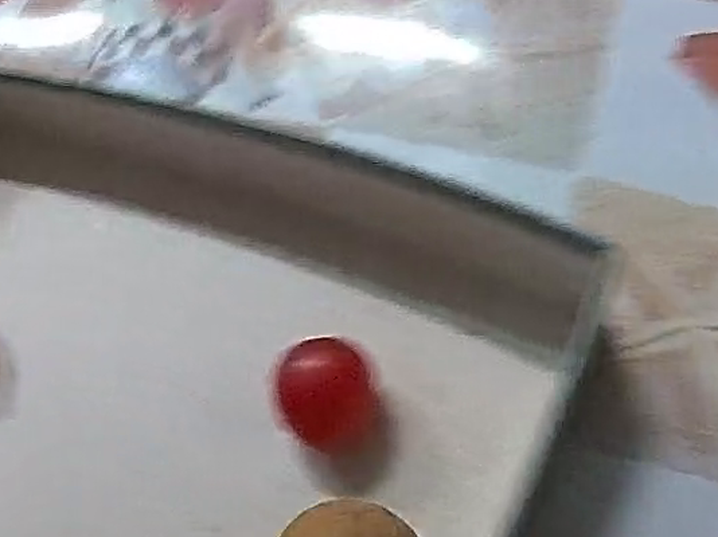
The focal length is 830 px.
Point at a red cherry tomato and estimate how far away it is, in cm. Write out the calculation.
Pixel: (320, 384)
Edge pixels: (307, 339), (343, 447)
Size in the image = √((343 - 307)² + (447 - 339)²) = 114 px
Real size ≈ 2.4 cm
Depth = focal length · real size / size in the image = 830 · 2.4 / 114 = 17.5 cm
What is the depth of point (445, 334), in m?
0.18
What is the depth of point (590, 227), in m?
0.18
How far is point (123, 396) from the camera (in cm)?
20.0
